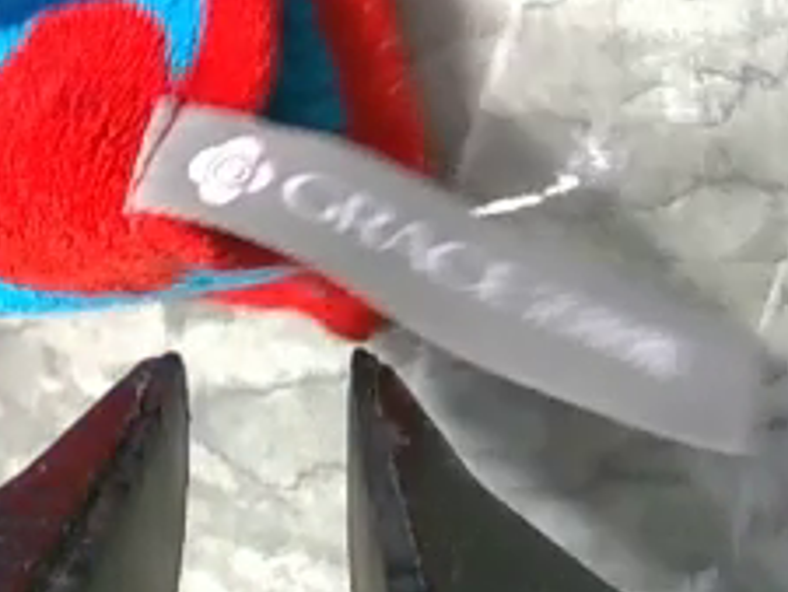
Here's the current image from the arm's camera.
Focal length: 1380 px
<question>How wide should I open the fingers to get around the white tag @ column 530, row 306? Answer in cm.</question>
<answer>1.2</answer>
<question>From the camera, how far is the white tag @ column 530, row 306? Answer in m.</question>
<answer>0.129</answer>
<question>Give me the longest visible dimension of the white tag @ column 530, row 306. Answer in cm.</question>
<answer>6.4</answer>
